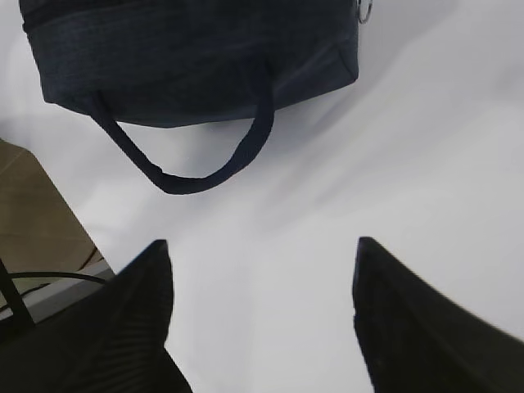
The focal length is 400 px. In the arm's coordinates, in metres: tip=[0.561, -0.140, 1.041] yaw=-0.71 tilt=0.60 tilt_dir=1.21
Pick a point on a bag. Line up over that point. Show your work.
Bag: pixel (188, 57)
Spot straight below the gripper: (319, 244)
Error right in the picture ≈ -0.069 m
Error up in the picture ≈ 0.124 m
Picture right, in the arm's axes = (cos(yaw), sin(yaw)) = (cos(-0.71), sin(-0.71)) = (0.758, -0.652)
Picture up, in the arm's axes = (-sin(yaw), cos(yaw)) = (0.652, 0.758)
Move = error right · picture right + error up · picture up = -0.069 · (0.758, -0.652) + 0.124 · (0.652, 0.758) = (0.029, 0.139) m
Target = tip + move = (0.561, -0.140) + (0.029, 0.139) = (0.590, -0.001) m
Length of the move = √(0.029² + 0.139²) = 0.142 m
Already lined up (within 0.02 m)? 0.142 ≥ 0.02, so no
